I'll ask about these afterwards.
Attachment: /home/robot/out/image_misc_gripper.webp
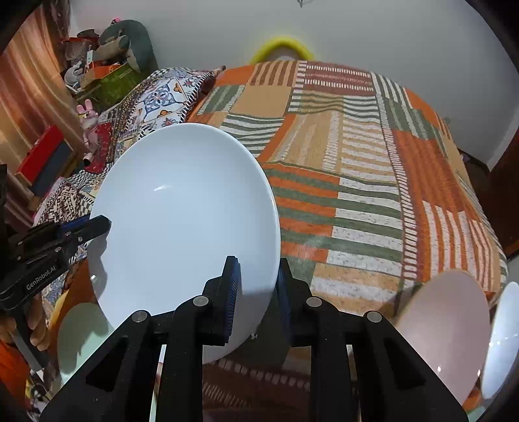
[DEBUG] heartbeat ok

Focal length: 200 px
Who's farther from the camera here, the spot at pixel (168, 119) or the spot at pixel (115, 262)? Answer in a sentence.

Of the spot at pixel (168, 119) and the spot at pixel (115, 262), the more distant from the viewpoint is the spot at pixel (168, 119).

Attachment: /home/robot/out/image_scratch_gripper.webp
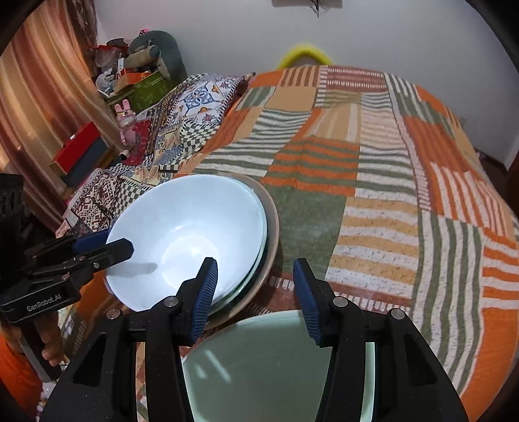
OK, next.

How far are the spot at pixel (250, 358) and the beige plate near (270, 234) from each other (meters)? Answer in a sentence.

The spot at pixel (250, 358) and the beige plate near (270, 234) are 0.095 m apart.

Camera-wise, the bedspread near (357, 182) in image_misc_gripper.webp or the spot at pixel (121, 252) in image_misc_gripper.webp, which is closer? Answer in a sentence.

Weighing the bedspread near (357, 182) in image_misc_gripper.webp against the spot at pixel (121, 252) in image_misc_gripper.webp for camera distance, the nearer is the spot at pixel (121, 252) in image_misc_gripper.webp.

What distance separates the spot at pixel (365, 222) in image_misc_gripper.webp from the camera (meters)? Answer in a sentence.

Measured from the camera, the spot at pixel (365, 222) in image_misc_gripper.webp is 0.178 m away.

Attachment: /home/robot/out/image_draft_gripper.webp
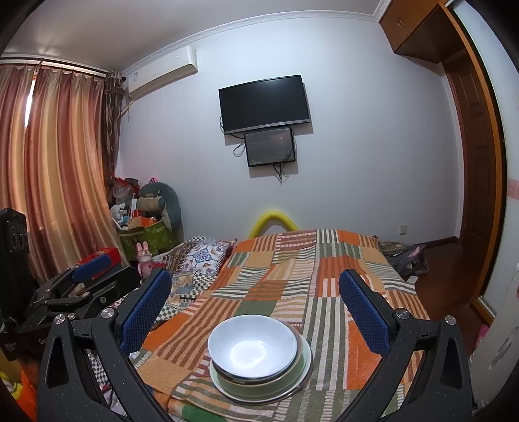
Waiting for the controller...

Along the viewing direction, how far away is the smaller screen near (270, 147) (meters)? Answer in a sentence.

The distance from the camera to the smaller screen near (270, 147) is 1.540 m.

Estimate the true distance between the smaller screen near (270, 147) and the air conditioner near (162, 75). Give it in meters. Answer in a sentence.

The Euclidean distance from the smaller screen near (270, 147) to the air conditioner near (162, 75) measures 1.338 m.

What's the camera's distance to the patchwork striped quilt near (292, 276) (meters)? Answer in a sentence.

The camera depth at the patchwork striped quilt near (292, 276) is 0.663 m.

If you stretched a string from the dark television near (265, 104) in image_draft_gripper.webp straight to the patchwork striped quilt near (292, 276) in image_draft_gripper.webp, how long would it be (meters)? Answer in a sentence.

distance from the dark television near (265, 104) in image_draft_gripper.webp to the patchwork striped quilt near (292, 276) in image_draft_gripper.webp is roughly 1.372 m

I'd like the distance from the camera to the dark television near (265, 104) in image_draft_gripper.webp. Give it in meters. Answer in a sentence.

In camera coordinates, the dark television near (265, 104) in image_draft_gripper.webp has a depth of 1.460 m.

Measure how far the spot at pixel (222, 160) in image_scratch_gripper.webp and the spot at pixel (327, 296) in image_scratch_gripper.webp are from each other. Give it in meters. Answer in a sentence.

The segment joining the spot at pixel (222, 160) in image_scratch_gripper.webp and the spot at pixel (327, 296) in image_scratch_gripper.webp has a length of 0.262 m.

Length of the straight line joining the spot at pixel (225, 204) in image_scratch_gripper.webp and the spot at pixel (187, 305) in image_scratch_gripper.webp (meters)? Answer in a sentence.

Between the spot at pixel (225, 204) in image_scratch_gripper.webp and the spot at pixel (187, 305) in image_scratch_gripper.webp, the distance is 0.112 m.

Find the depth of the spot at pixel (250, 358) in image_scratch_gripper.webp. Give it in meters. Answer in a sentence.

Measured from the camera, the spot at pixel (250, 358) in image_scratch_gripper.webp is 0.118 m away.

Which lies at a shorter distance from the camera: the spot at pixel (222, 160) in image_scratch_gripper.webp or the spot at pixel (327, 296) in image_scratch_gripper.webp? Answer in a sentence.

Between the spot at pixel (222, 160) in image_scratch_gripper.webp and the spot at pixel (327, 296) in image_scratch_gripper.webp, the one closer to the camera is the spot at pixel (327, 296) in image_scratch_gripper.webp.

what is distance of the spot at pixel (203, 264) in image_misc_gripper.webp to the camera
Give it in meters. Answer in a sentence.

The picture puts the spot at pixel (203, 264) in image_misc_gripper.webp at a depth of 0.135 m.

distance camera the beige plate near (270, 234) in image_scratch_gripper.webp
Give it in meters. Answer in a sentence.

The distance between the lens and the beige plate near (270, 234) in image_scratch_gripper.webp is 0.144 m.

